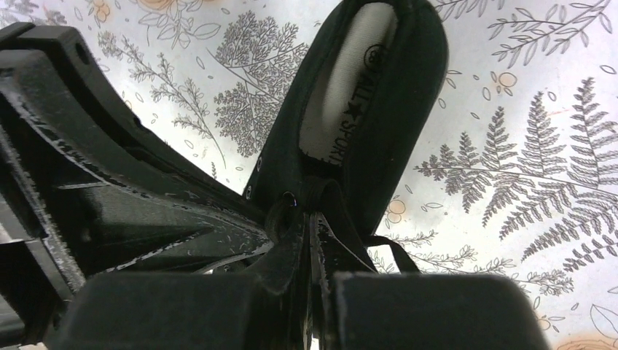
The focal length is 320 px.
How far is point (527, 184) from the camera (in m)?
0.171
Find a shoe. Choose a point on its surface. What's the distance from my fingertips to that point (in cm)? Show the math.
Where the fingertips would meet: at (310, 217), depth ≈ 14.9 cm
Shoe: at (361, 96), depth ≈ 16.9 cm
Ahead = object depth - fingertip depth = 16.9 - 14.9 = 2.0 cm
Right of the fingertips ≈ 2.8 cm
Down from the fingertips ≈ -6.2 cm
Total distance = √(ahead² + right² + down²) = √(2.0² + 2.8² + (-6.2)²) = 7.1 cm
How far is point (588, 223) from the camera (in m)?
0.168
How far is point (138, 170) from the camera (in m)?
0.112
